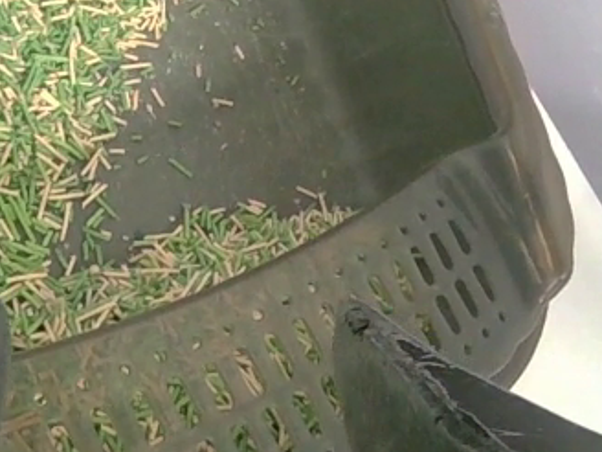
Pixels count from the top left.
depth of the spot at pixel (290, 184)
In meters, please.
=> Around 0.30 meters.
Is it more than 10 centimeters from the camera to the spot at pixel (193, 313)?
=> yes
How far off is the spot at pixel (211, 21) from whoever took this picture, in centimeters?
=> Around 29 centimeters.
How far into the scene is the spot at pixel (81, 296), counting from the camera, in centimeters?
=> The camera is 23 centimeters from the spot at pixel (81, 296).
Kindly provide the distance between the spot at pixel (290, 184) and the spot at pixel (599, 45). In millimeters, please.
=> They're about 257 millimeters apart.
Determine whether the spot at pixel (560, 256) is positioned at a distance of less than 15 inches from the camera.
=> yes
